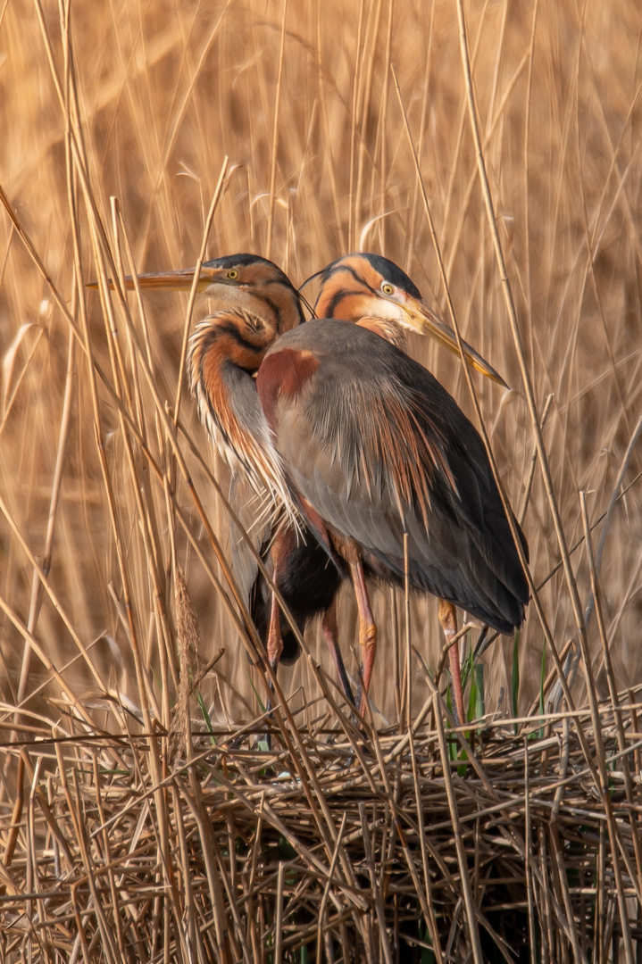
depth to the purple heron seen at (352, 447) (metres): 1.4
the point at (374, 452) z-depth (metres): 1.4
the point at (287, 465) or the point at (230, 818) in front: point at (230, 818)
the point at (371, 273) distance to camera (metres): 1.5
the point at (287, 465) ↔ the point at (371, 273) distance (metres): 0.2
